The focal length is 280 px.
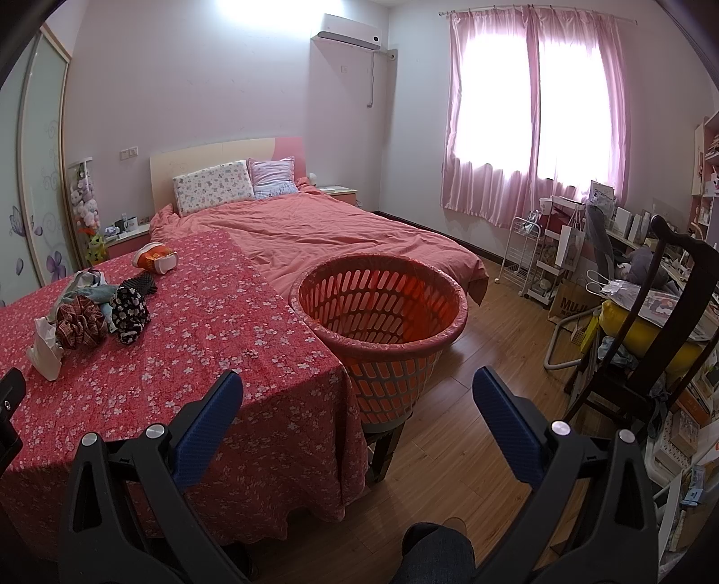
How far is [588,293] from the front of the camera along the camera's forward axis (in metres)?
1.32

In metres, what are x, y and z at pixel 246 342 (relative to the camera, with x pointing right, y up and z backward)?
(-0.123, -0.054, -0.280)

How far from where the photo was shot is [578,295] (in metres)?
1.38

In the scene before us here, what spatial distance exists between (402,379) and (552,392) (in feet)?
3.76

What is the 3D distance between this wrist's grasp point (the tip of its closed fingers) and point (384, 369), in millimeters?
206

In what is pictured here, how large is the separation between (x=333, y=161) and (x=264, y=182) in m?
0.94

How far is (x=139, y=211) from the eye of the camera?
173.3cm

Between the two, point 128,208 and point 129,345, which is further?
point 128,208

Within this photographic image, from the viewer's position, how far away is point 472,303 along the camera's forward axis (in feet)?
5.65

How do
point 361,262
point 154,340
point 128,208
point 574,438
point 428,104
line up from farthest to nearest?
point 428,104 > point 128,208 > point 361,262 > point 154,340 > point 574,438

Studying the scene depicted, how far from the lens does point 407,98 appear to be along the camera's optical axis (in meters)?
2.55

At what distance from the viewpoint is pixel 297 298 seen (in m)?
0.38

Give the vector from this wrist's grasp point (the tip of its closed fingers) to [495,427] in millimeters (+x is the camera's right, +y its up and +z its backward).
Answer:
(48, -12, 46)

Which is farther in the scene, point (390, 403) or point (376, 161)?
point (376, 161)

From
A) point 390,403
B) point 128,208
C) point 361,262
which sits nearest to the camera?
point 390,403

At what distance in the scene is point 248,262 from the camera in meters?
0.46

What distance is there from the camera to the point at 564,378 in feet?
3.55

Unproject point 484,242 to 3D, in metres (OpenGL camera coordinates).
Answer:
(1.199, 0.487, -2.452)

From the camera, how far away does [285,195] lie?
218.1cm

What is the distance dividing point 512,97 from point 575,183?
89.4 centimetres

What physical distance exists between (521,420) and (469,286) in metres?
1.40

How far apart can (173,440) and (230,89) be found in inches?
107.64

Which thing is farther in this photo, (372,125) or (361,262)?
(372,125)

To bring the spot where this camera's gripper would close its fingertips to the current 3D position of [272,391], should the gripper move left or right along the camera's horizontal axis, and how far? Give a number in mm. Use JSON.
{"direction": "left", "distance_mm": 78}

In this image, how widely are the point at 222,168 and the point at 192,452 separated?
2407 mm

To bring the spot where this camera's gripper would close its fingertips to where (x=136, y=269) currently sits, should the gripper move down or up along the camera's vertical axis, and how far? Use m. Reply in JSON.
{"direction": "up", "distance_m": 0.084}

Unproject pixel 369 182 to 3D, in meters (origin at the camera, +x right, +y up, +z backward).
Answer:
(0.117, 1.350, -3.197)
